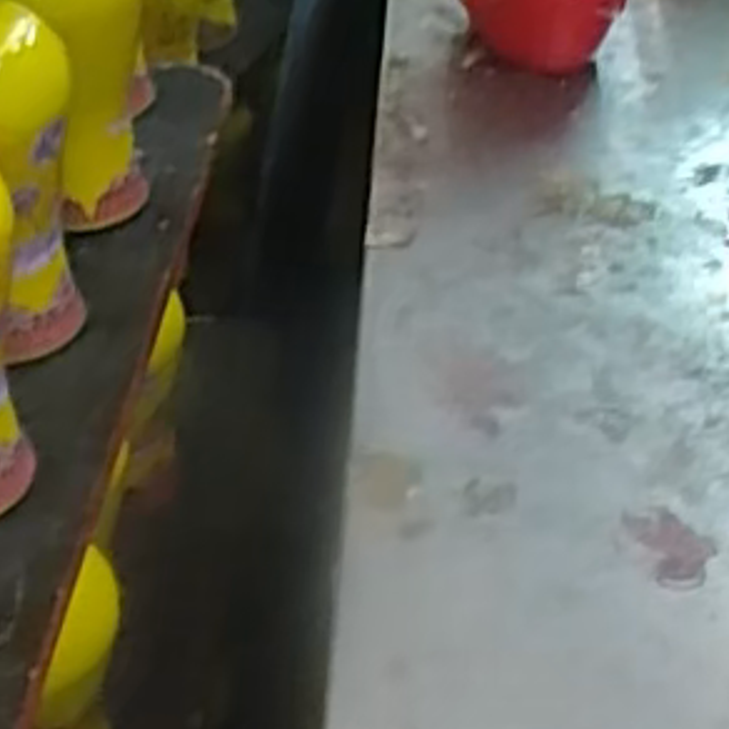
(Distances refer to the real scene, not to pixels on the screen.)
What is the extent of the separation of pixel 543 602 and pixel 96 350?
0.338 m

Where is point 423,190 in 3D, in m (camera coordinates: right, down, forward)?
(0.030, -0.087, 0.699)

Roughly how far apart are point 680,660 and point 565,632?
0.040m

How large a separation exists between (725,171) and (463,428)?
242 mm

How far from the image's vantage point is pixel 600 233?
26.11 inches

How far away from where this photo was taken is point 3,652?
0.559 m

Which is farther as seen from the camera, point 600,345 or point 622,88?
point 622,88

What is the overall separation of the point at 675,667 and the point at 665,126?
1.210 ft

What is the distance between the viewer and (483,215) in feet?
2.215

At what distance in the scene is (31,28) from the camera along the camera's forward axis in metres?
0.632

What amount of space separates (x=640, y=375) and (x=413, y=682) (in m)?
0.191

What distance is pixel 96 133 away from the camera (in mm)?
762

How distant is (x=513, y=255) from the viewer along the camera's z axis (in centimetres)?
64.5

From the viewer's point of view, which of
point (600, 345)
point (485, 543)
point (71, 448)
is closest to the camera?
point (485, 543)

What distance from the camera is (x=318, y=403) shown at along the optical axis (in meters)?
1.084

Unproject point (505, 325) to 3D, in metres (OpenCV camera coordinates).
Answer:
(0.062, -0.017, 0.608)

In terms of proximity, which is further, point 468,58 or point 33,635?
point 468,58

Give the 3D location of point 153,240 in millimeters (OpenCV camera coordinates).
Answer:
(-119, -69, 797)

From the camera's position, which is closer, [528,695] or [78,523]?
[528,695]

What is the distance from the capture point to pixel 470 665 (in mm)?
464

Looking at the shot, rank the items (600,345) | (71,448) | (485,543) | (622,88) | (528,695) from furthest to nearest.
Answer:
1. (622,88)
2. (71,448)
3. (600,345)
4. (485,543)
5. (528,695)

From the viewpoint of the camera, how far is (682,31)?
2.700ft

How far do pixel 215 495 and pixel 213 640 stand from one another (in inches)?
4.56
